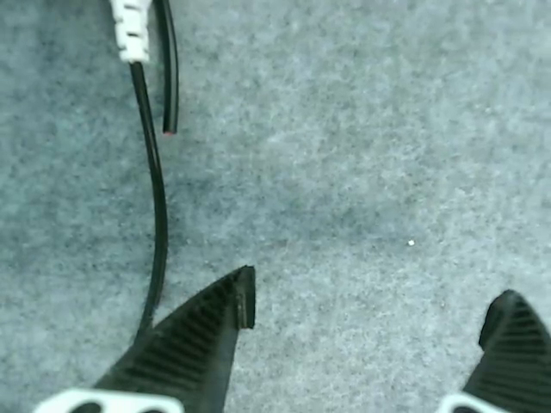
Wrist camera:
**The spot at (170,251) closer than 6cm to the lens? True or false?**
false

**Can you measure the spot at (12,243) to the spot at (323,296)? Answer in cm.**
approx. 11.1cm

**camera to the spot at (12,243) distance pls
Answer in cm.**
approx. 13.5cm

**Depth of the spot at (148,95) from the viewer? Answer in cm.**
approx. 12.9cm

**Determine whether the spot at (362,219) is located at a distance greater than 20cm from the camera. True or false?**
false

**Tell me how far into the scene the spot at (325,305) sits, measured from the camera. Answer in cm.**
approx. 14.3cm

